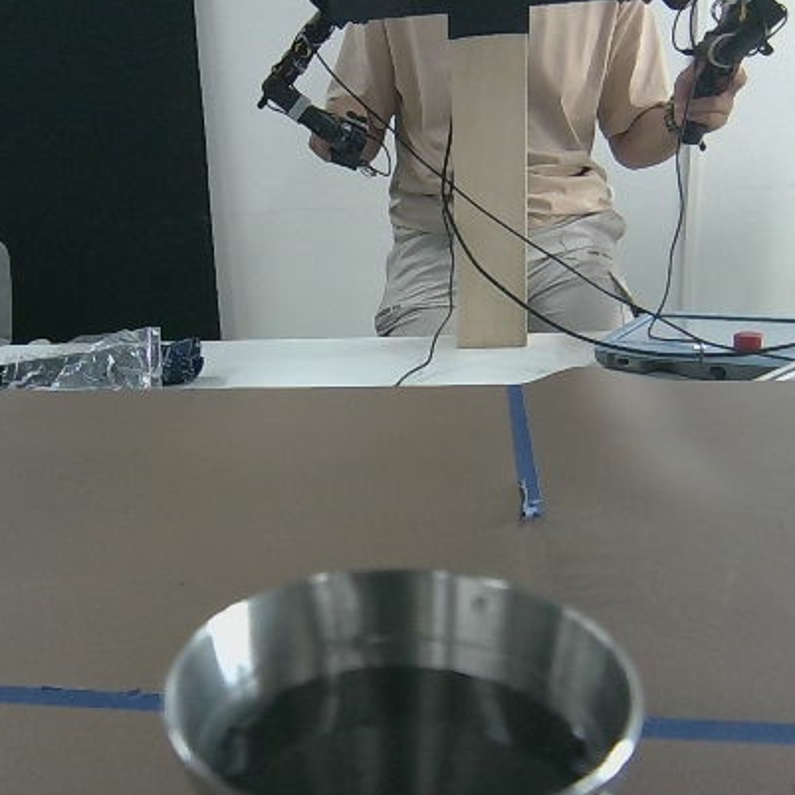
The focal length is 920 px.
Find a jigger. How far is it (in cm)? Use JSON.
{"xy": [383, 730], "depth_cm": 11.5}
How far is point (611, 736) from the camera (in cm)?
9.2
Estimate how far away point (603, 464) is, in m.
0.49
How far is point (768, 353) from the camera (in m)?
0.98
